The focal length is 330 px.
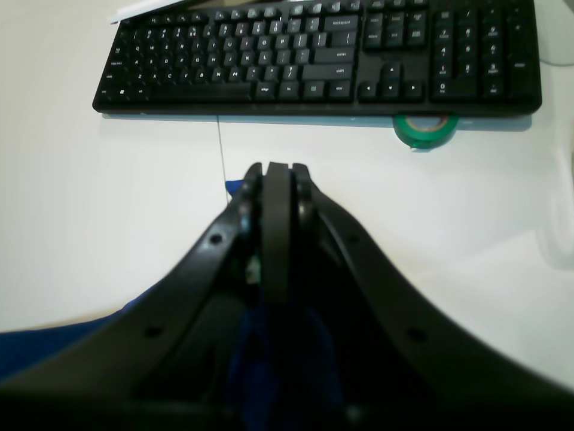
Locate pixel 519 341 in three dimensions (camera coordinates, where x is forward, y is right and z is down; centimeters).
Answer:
(24.0, 17.1, 9.2)

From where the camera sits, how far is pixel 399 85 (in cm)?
28.7

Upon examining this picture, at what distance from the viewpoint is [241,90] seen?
1.066 feet

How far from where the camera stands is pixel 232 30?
350 mm

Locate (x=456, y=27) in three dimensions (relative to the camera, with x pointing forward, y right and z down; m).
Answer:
(0.293, 0.151, -0.168)

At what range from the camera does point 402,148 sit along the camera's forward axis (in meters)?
0.305

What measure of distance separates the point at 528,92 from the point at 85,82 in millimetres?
485

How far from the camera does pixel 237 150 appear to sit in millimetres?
340

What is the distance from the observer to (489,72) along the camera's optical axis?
0.271m

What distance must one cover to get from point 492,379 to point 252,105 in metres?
0.315

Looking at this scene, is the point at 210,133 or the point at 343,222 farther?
the point at 210,133

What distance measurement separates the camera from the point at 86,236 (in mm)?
345

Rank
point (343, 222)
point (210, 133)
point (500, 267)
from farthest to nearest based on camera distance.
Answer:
point (210, 133) → point (500, 267) → point (343, 222)

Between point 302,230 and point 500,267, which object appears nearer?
point 302,230

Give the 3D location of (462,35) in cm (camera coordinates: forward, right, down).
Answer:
(28.7, 15.4, -15.8)

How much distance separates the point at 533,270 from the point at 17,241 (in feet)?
1.655

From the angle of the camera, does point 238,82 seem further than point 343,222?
Yes

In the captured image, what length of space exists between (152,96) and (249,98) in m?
0.111

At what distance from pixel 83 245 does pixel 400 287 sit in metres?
0.363

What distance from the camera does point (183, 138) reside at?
14.13 inches

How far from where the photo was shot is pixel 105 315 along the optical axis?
313mm

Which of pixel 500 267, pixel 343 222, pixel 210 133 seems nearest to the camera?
pixel 343 222

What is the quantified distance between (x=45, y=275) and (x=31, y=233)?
5.7cm
